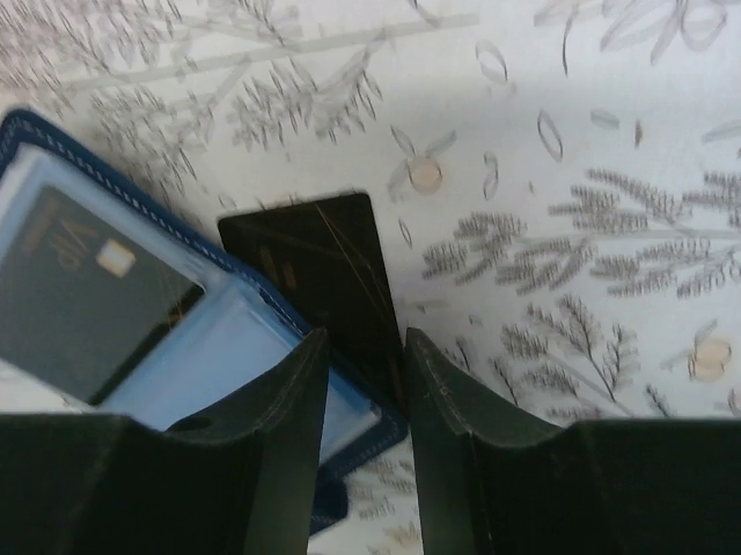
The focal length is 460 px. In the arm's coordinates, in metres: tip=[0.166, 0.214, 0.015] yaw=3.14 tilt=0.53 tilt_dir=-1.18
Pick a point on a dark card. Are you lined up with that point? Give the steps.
Dark card: at (88, 300)
Where the gripper would land: (370, 334)
Gap right in the picture ≈ -0.089 m
Gap up in the picture ≈ 0.014 m
Picture right, in the arm's axes = (cos(yaw), sin(yaw)) = (cos(3.14), sin(3.14)) = (-1.000, 0.002)
Picture up, in the arm's axes = (-sin(yaw), cos(yaw)) = (-0.002, -1.000)
Move = gap right × picture right + gap up × picture up = -0.089 × (-1.000, 0.002) + 0.014 × (-0.002, -1.000) = (0.089, -0.014) m
New position = tip + move = (0.166, 0.214) + (0.089, -0.014) = (0.255, 0.200) m
Distance to move = √(0.089² + (-0.014)²) = 0.090 m
Lined up (within 0.02 m)? 0.090 ≥ 0.02, so no
